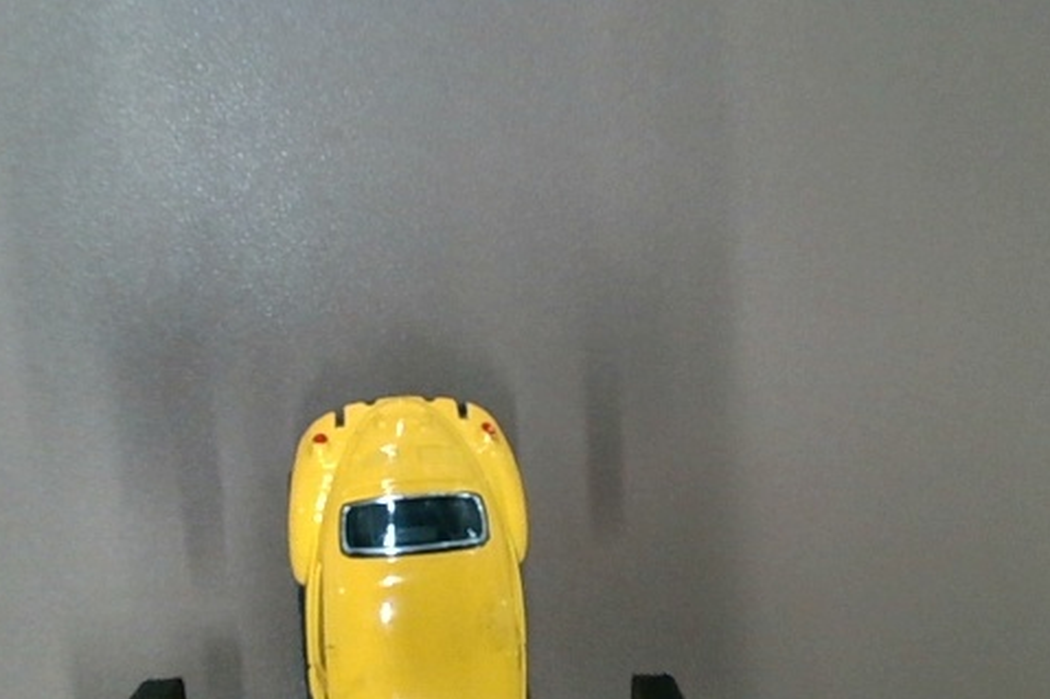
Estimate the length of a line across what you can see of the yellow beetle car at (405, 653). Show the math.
Physical size ≈ 4.3 cm
Endpoints: (306, 658), (525, 647)
Size in the image = √((525 - 306)² + (658 - 647)²) = 219 px
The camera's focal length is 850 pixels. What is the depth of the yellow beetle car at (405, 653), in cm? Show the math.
Distance from the camera = focal length · physical size / size in the image = 850 · 4.3 / 219 = 16.7 cm
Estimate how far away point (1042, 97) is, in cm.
19.8
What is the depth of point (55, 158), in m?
0.172
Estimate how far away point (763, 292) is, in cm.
19.3
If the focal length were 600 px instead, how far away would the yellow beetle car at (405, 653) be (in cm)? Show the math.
Distance from the camera = focal length · physical size / size in the image = 600 · 4.3 / 219 = 11.8 cm
